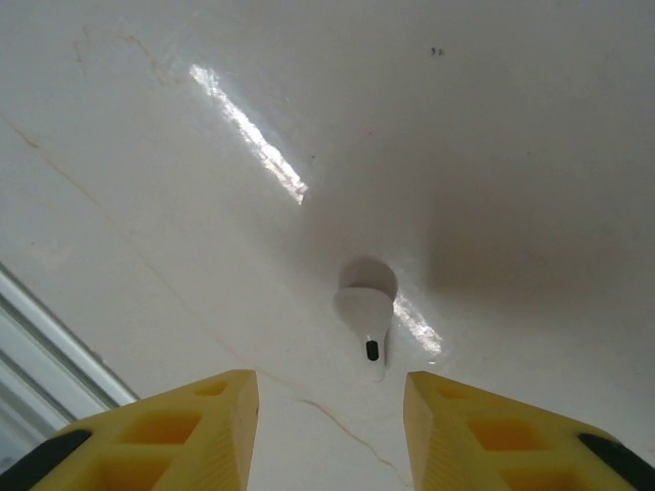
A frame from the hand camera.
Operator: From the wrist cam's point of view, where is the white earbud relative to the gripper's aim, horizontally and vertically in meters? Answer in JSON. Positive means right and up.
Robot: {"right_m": 0.010, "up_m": 0.004}
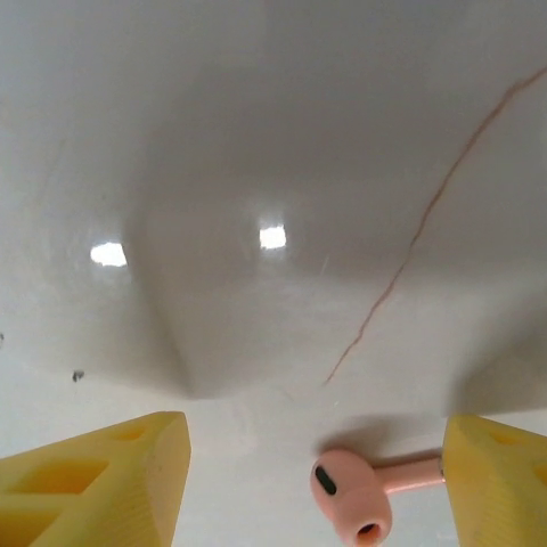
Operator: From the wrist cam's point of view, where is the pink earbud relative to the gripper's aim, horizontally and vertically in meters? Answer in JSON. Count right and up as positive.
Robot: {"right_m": 0.008, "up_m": -0.013}
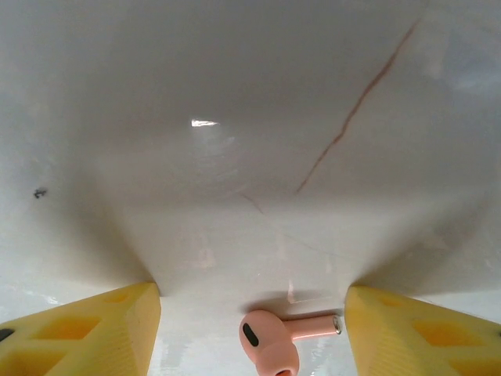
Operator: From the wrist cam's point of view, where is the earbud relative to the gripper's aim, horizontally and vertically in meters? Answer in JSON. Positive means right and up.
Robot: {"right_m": 0.004, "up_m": -0.005}
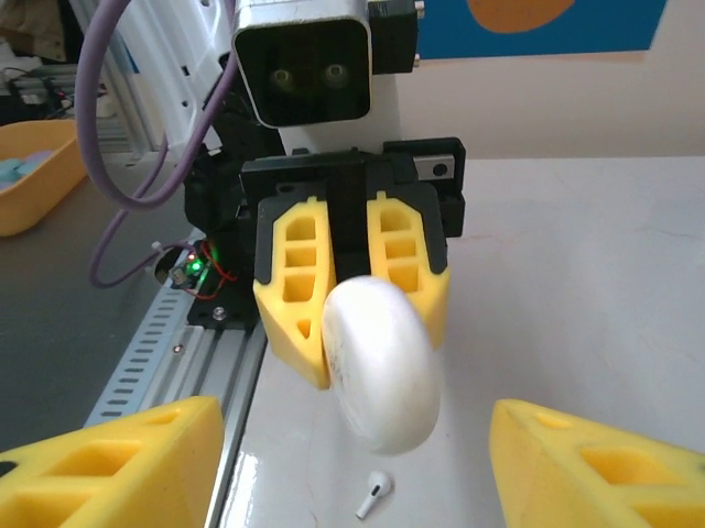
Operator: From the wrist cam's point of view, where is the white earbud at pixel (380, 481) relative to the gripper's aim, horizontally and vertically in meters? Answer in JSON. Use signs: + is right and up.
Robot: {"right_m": 0.019, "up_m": -0.199}
